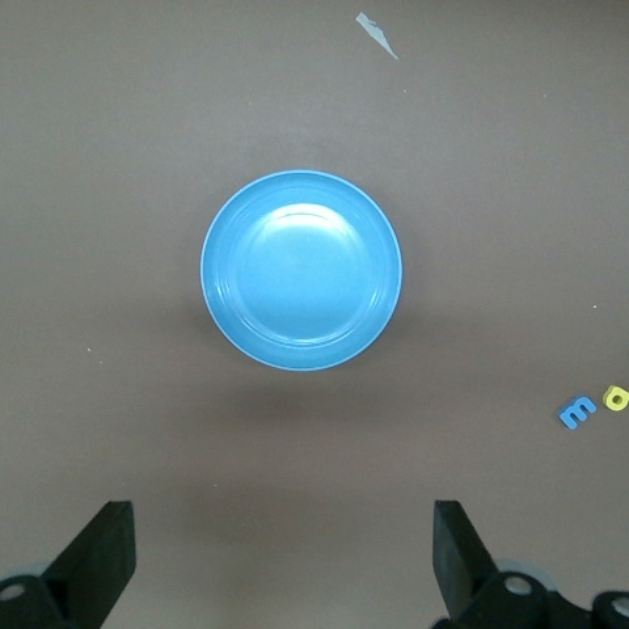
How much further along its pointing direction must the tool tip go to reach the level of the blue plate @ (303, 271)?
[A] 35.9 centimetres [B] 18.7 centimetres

[A] 35.9 centimetres

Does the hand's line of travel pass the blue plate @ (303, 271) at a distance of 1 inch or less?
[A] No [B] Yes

[A] No

